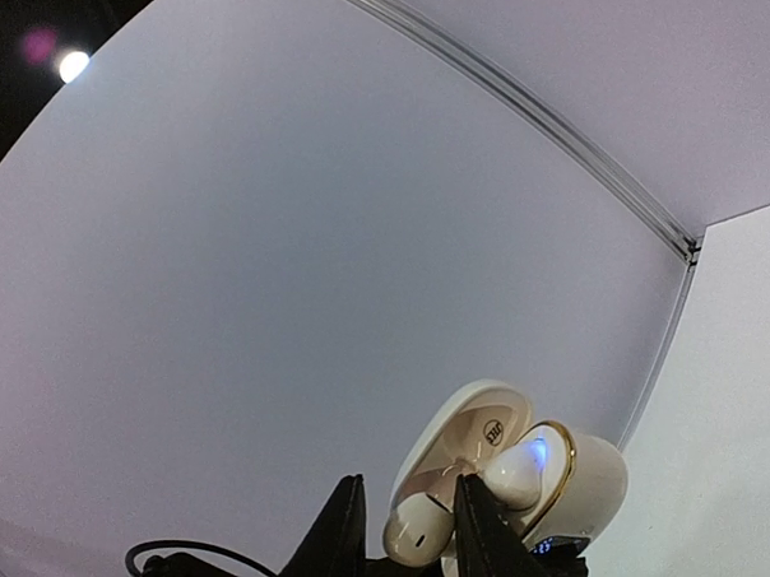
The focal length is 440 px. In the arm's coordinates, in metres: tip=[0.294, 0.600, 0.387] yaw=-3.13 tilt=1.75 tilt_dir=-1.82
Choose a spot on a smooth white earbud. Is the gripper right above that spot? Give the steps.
Smooth white earbud: pixel (418, 531)
Going straight down, the gripper lands at: (413, 496)
Offset right in the picture: about -0.006 m
Offset up in the picture: about -0.004 m
Picture right, in the arm's axes = (cos(yaw), sin(yaw)) = (cos(-3.13), sin(-3.13)) = (-1.000, -0.012)
Picture up, in the arm's axes = (-sin(yaw), cos(yaw)) = (0.012, -1.000)
Move = offset right * picture right + offset up * picture up = -0.006 * (-1.000, -0.012) + (-0.004) * (0.012, -1.000) = (0.006, 0.004) m
Target = tip + move = (0.294, 0.600) + (0.006, 0.004) = (0.300, 0.604) m
Distance to move = sqrt(0.006^2 + 0.004^2) = 0.007 m
Lined up (within 0.02 m)? 0.007 < 0.02, so yes
